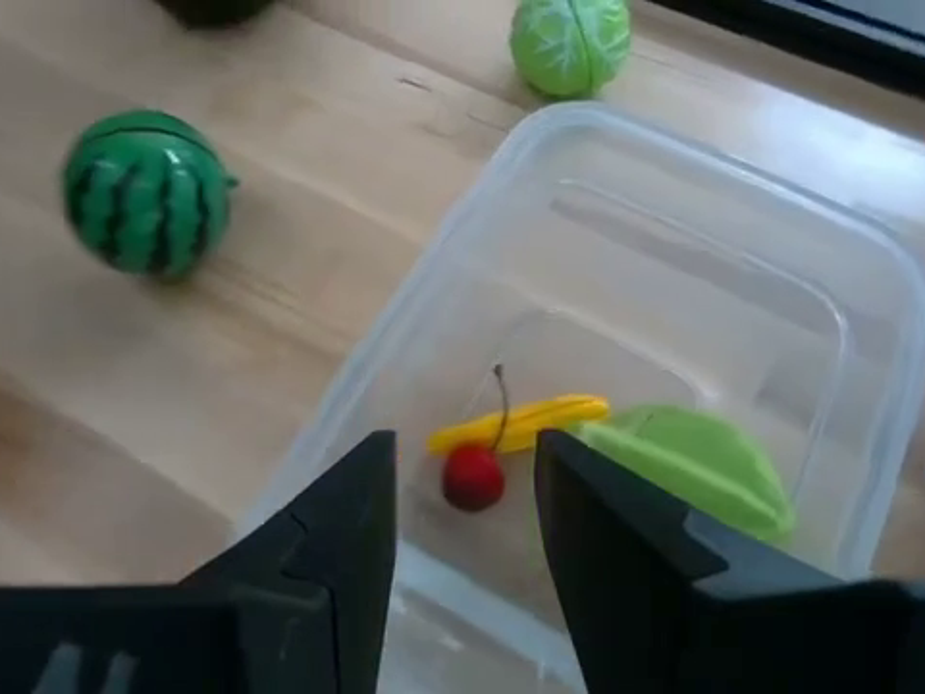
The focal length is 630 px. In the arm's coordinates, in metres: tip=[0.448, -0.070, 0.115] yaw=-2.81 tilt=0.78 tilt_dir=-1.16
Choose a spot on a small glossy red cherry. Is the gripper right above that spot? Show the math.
Small glossy red cherry: at (473, 475)
Going straight down, the gripper lands at: (468, 543)
Offset right in the picture ≈ 0.002 m
Offset up in the picture ≈ 0.021 m
Picture right, in the arm's axes = (cos(yaw), sin(yaw)) = (cos(-2.81), sin(-2.81)) = (-0.946, -0.326)
Picture up, in the arm's axes = (-sin(yaw), cos(yaw)) = (0.326, -0.946)
Move = offset right * picture right + offset up * picture up = 0.002 * (-0.946, -0.326) + 0.021 * (0.326, -0.946) = (0.005, -0.021) m
Goal = tip + move = (0.448, -0.070) + (0.005, -0.021) = (0.453, -0.091) m
Length of the move = sqrt(0.005^2 + (-0.021)^2) = 0.022 m
Lined up (within 0.02 m)? 0.022 >= 0.02, so no
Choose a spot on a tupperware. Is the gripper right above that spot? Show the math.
Tupperware: at (633, 367)
Going straight down, the gripper lands at: (468, 543)
Offset right in the picture ≈ 0.066 m
Offset up in the picture ≈ 0.065 m
Picture right, in the arm's axes = (cos(yaw), sin(yaw)) = (cos(-2.81), sin(-2.81)) = (-0.946, -0.326)
Picture up, in the arm's axes = (-sin(yaw), cos(yaw)) = (0.326, -0.946)
Move = offset right * picture right + offset up * picture up = 0.066 * (-0.946, -0.326) + 0.065 * (0.326, -0.946) = (-0.041, -0.083) m
Goal = tip + move = (0.448, -0.070) + (-0.041, -0.083) = (0.407, -0.153) m
Length of the move = sqrt((-0.041)^2 + (-0.083)^2) = 0.093 m
Lined up (within 0.02 m)? 0.093 >= 0.02, so no
